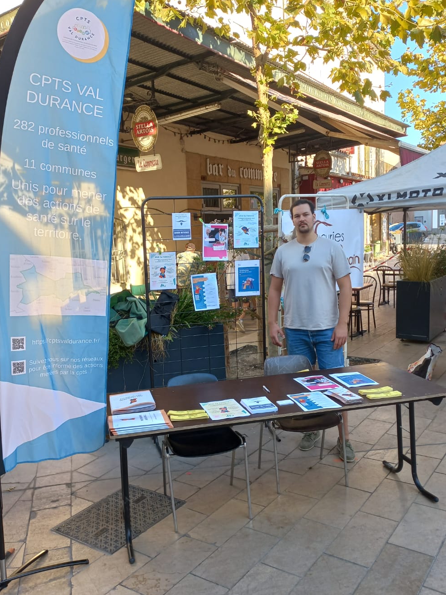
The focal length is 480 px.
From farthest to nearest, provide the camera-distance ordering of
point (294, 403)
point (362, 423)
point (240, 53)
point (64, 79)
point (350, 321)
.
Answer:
point (350, 321) > point (240, 53) > point (362, 423) > point (294, 403) > point (64, 79)

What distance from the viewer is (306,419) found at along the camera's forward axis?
11.3 feet

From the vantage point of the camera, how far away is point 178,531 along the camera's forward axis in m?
3.01

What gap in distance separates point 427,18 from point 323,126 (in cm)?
419

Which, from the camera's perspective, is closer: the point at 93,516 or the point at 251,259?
the point at 93,516

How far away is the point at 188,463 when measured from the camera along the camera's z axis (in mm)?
3967

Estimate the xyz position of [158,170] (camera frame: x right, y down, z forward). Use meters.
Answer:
(-1.24, -2.45, 9.32)

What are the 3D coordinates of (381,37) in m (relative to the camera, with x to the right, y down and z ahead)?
(1.67, -2.75, 5.10)

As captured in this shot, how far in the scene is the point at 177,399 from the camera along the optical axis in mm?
3045

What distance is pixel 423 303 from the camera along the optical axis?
24.4 ft

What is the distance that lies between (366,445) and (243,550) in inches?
69.0

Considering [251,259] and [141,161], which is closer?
[251,259]

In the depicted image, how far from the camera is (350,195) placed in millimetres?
5672

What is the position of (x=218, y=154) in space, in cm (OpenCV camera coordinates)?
(-11, -328, 1109)

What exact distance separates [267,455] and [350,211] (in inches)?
108

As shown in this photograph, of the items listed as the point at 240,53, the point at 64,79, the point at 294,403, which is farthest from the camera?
the point at 240,53

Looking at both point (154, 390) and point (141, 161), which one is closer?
point (154, 390)

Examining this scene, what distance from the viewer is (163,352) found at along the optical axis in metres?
4.80

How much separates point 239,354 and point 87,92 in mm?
4359

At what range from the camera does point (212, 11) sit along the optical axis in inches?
198

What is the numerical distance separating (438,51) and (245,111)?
4407 mm

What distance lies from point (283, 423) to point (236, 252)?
2294mm

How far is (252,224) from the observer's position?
14.8 feet
